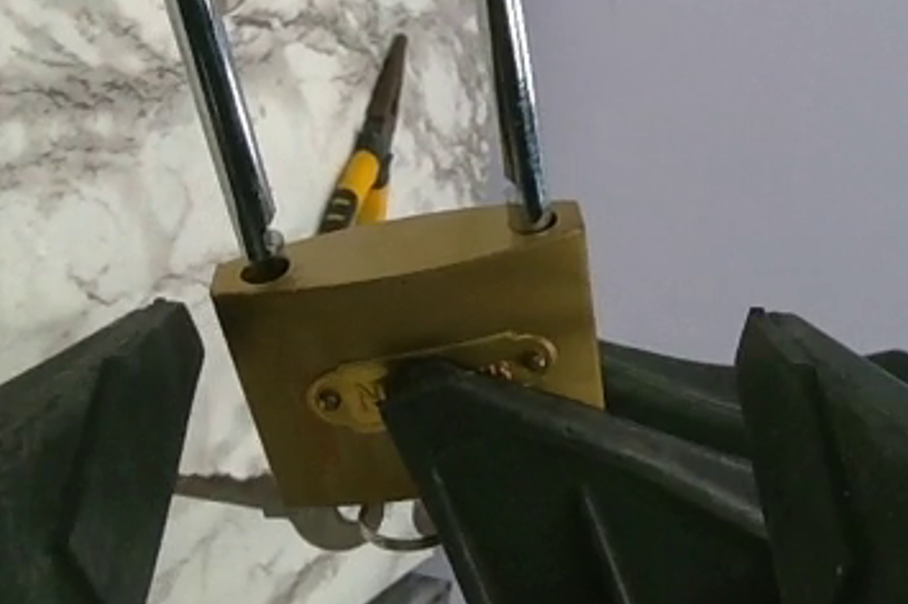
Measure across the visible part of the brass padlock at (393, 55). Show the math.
Actual size ≈ 4.6 cm
Endpoints: (196, 98), (524, 28)
Apparent size = √((524 - 196)² + (98 - 28)²) = 335 px
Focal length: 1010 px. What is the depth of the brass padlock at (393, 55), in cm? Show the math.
Distance from the camera = focal length · actual size / apparent size = 1010 · 4.6 / 335 = 13.9 cm
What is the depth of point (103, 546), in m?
0.11
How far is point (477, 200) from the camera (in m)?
0.78
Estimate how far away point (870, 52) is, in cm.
76.1
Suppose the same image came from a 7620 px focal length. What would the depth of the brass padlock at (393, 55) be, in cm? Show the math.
Distance from the camera = focal length · actual size / apparent size = 7620 · 4.6 / 335 = 104.6 cm
